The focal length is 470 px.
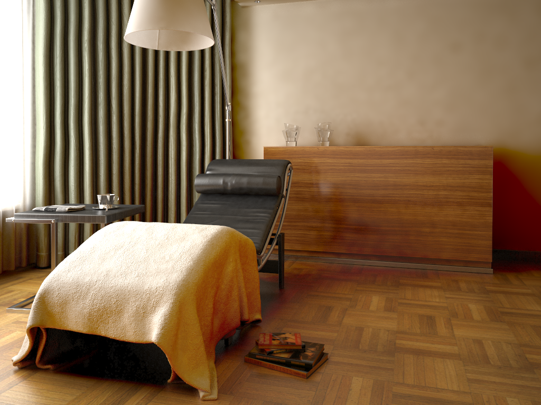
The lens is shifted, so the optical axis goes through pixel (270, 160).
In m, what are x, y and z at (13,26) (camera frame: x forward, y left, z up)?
(3.22, 1.77, 0.93)

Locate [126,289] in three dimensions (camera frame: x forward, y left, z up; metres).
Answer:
(1.69, 0.52, -0.47)

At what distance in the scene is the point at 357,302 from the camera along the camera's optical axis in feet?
8.62

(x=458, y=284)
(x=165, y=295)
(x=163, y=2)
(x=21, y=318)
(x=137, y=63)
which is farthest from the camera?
(x=137, y=63)

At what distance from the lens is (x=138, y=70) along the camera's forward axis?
3.65 m

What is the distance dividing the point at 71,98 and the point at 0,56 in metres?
0.51

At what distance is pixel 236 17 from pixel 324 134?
143 centimetres

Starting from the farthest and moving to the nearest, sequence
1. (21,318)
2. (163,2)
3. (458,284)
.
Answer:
1. (458,284)
2. (21,318)
3. (163,2)

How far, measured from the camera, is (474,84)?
3.68 metres

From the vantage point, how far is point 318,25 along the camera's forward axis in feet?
13.2

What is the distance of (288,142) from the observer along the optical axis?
3.78m

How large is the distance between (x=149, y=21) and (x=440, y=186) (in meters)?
2.29

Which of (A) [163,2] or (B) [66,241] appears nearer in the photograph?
(A) [163,2]

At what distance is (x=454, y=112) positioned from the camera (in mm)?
3724

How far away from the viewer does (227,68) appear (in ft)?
13.2

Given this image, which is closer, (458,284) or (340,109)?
(458,284)

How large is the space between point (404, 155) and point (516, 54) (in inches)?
48.0

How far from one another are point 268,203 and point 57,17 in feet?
6.72

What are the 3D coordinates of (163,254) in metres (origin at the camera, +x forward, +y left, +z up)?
(1.84, 0.42, -0.37)

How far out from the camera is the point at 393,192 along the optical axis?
344 centimetres

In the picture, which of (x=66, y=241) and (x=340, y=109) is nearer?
(x=66, y=241)

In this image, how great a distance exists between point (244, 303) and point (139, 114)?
2.09 meters

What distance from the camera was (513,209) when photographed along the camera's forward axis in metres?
3.61
